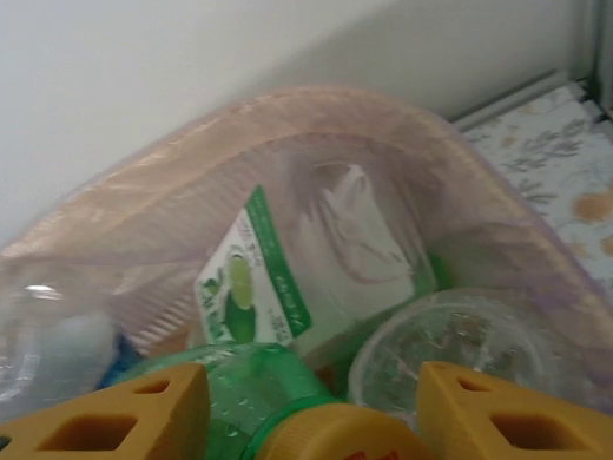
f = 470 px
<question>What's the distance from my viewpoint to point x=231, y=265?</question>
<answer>19.9 centimetres or so.</answer>
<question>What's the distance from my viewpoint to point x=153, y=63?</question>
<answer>38.7 centimetres or so.</answer>
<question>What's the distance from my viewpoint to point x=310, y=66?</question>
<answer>43.1 centimetres or so.</answer>
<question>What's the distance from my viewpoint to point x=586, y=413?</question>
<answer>7.0 centimetres or so.</answer>
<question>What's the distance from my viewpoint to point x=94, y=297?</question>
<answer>21.9 centimetres or so.</answer>
